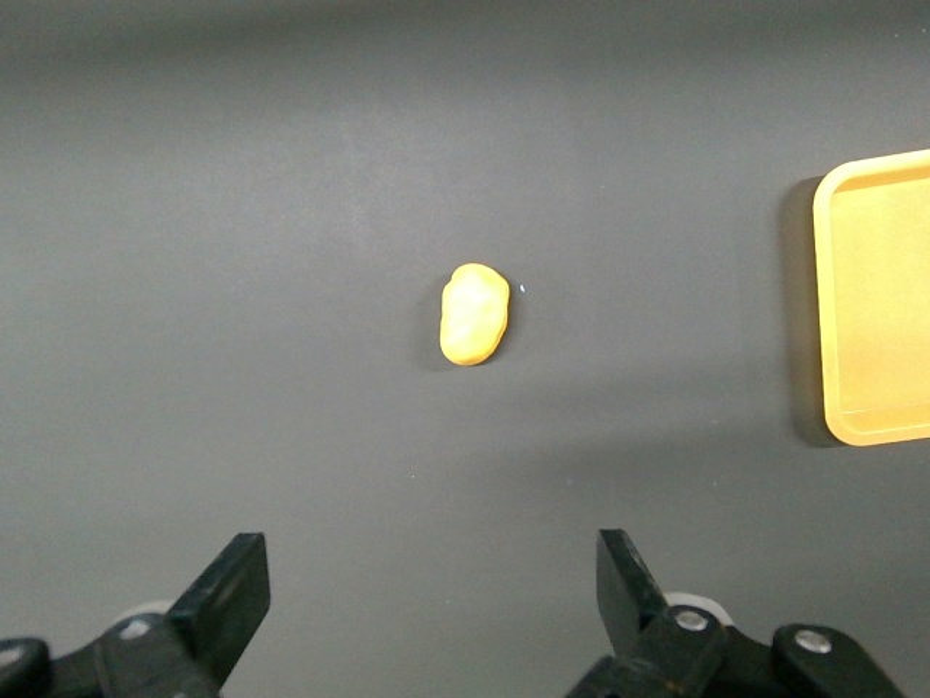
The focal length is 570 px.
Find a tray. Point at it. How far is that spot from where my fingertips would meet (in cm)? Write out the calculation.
Where the fingertips would meet: at (434, 568), depth ≈ 16.4 cm
Tray: at (869, 202), depth ≈ 52.1 cm
Ahead = object depth - fingertip depth = 52.1 - 16.4 = 35.7 cm
Right of the fingertips ≈ 38.4 cm
Down from the fingertips ≈ -20.5 cm
Distance = √(ahead² + right² + down²) = √(35.7² + 38.4² + (-20.5)²) = 56.3 cm
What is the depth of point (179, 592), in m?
0.614
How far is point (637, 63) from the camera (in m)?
0.511
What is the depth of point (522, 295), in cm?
55.0
